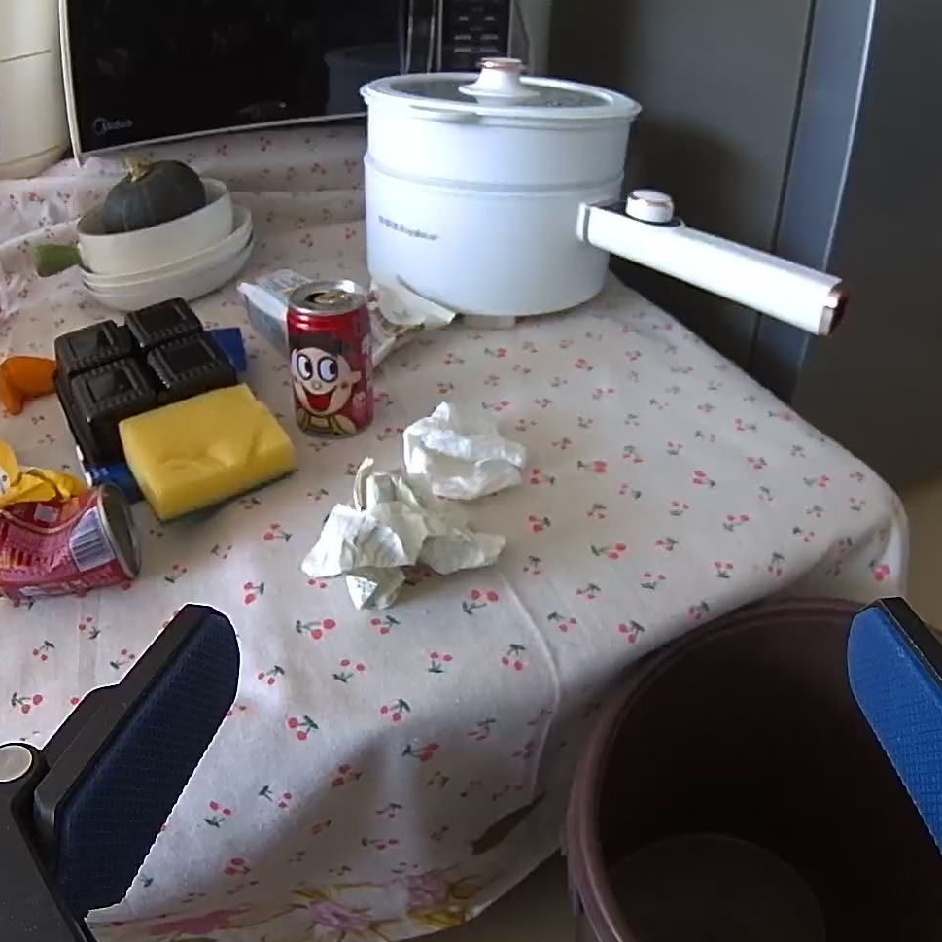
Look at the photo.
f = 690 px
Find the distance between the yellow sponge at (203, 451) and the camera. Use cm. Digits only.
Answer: 34.6
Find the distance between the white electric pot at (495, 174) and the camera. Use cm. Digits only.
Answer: 50.7
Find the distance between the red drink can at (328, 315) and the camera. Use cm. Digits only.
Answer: 38.8
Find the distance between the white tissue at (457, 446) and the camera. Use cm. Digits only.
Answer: 38.9
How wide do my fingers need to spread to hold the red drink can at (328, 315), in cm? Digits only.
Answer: 5.1
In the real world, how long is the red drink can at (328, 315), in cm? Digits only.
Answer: 9.8
